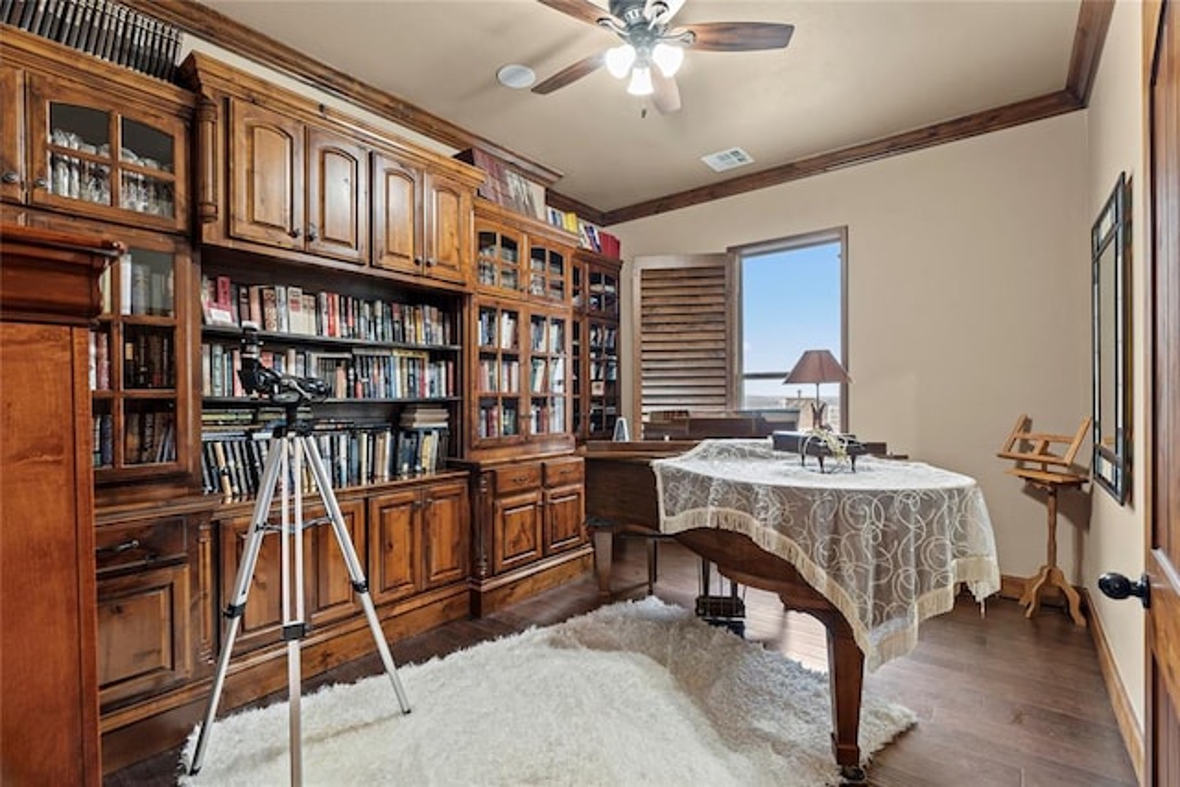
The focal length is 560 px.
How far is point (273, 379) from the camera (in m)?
1.799
